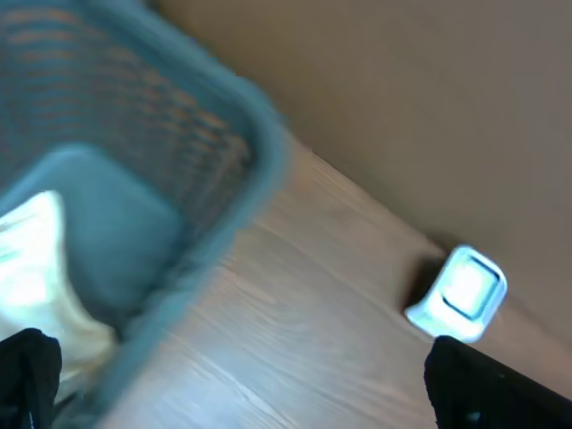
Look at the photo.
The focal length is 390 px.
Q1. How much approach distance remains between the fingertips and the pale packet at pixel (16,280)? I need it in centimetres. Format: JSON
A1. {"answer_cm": 28}

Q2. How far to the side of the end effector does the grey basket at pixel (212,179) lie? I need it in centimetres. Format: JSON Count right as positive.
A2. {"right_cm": -3}

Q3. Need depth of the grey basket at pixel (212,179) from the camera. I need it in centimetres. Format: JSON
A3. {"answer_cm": 42}

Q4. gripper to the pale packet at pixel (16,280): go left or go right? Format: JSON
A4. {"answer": "left"}

